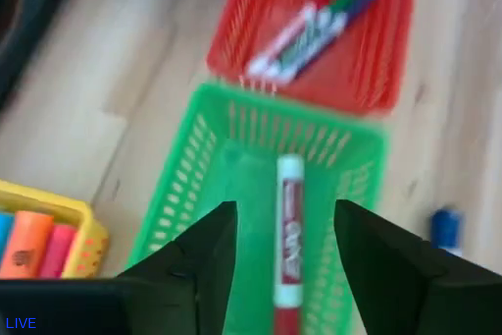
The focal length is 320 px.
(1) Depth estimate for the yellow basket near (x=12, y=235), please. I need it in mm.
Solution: 181
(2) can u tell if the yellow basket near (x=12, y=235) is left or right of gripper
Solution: left
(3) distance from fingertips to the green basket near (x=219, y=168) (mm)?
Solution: 124
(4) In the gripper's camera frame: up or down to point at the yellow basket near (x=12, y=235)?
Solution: down
